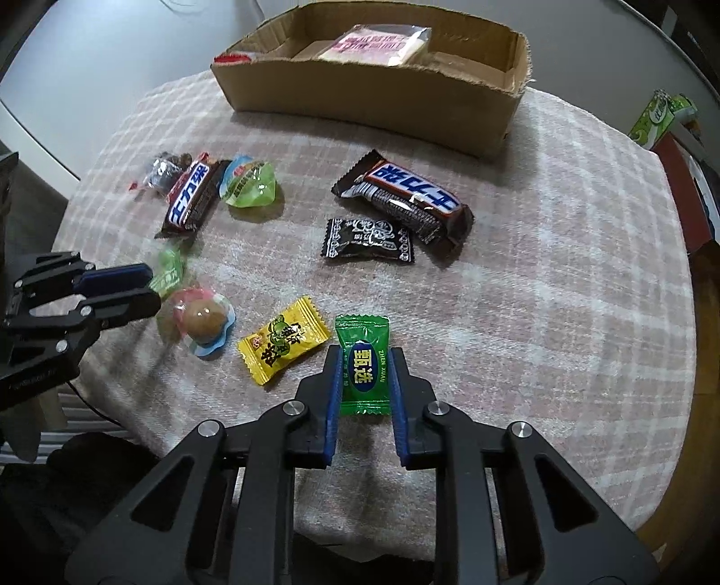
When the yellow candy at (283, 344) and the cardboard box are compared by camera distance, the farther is the cardboard box.
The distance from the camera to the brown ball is 14 cm.
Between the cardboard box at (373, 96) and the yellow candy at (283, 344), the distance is 16 cm.
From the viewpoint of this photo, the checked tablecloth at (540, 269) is 14 cm away.
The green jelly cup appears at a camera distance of 16 cm.
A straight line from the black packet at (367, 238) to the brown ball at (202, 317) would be 10 cm long.
